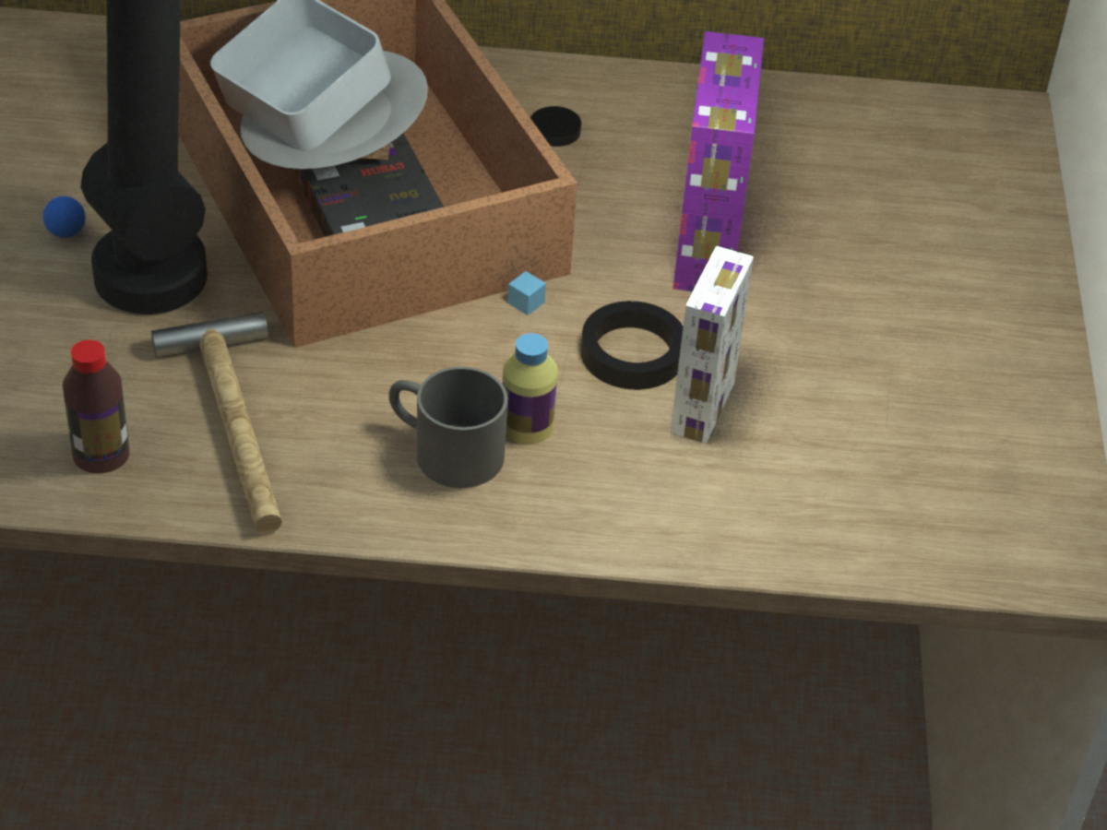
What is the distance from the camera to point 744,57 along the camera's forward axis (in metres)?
2.211

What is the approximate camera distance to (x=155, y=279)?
2.192 meters

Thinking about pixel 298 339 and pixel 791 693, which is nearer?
pixel 298 339

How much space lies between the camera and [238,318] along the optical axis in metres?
2.171

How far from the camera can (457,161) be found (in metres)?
2.401

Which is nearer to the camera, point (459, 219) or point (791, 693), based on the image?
point (459, 219)

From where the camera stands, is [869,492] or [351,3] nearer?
[869,492]

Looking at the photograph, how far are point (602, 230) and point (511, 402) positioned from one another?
0.332 meters

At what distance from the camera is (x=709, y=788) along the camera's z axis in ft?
9.637

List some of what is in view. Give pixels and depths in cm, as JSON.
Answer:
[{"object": "box", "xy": [719, 152], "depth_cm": 214.6}]

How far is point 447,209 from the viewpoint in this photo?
2.160 m

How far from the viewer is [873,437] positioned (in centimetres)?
213.7

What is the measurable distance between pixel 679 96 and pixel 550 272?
0.355 m

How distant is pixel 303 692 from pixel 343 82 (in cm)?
104.3

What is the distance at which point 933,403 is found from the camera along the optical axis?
2175 mm

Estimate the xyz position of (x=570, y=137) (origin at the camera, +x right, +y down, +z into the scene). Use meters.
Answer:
(0.019, -0.304, 2.431)

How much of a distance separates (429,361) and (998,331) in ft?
1.903

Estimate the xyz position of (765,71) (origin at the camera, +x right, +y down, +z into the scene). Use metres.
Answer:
(0.244, -0.395, 2.554)
